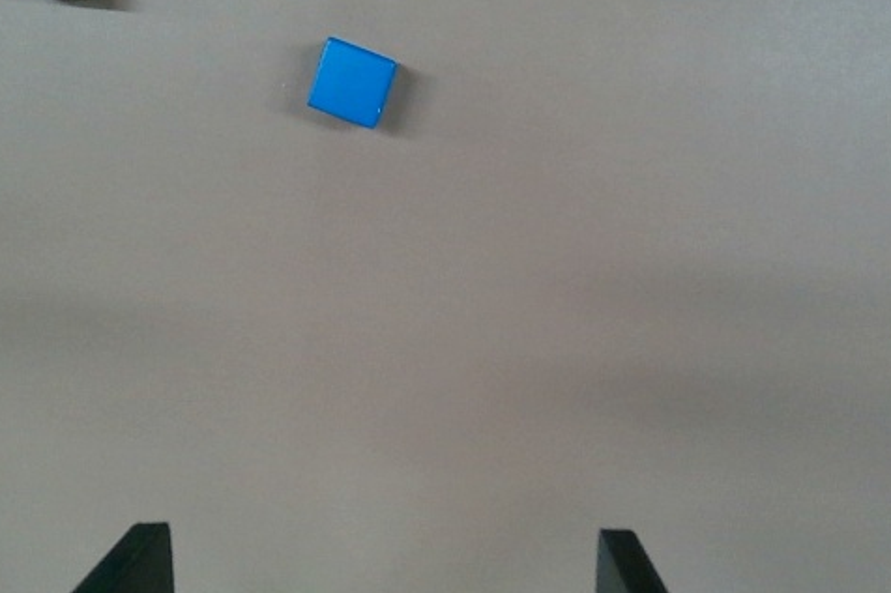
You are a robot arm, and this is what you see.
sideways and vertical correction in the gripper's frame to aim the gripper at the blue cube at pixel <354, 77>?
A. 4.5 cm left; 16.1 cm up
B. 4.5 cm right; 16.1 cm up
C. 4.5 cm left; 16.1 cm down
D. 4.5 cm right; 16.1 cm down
A. 4.5 cm left; 16.1 cm up
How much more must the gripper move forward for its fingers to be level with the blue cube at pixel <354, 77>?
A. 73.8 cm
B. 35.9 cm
B. 35.9 cm
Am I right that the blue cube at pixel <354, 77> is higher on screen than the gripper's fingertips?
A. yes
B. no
A. yes
